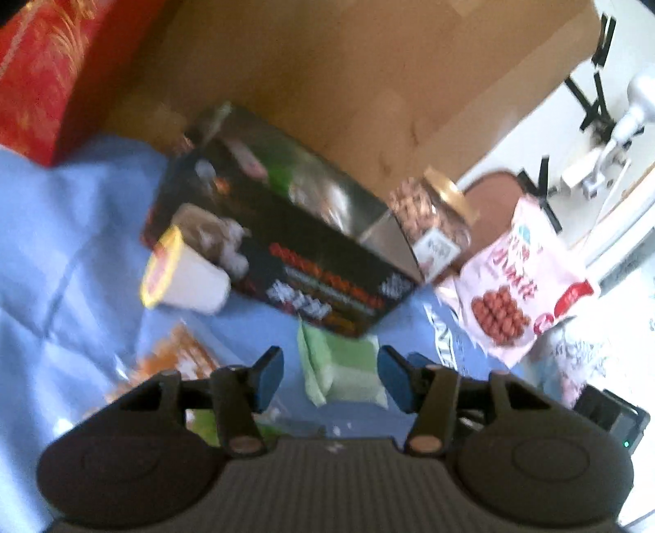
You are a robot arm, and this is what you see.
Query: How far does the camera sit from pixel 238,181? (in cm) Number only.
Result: 15.9
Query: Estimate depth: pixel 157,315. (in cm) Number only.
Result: 15.5
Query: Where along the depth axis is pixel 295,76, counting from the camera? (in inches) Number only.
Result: 10.1
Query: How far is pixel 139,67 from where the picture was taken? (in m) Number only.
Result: 0.199
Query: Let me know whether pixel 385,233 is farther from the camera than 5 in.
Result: yes
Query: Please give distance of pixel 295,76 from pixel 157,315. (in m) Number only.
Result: 0.257
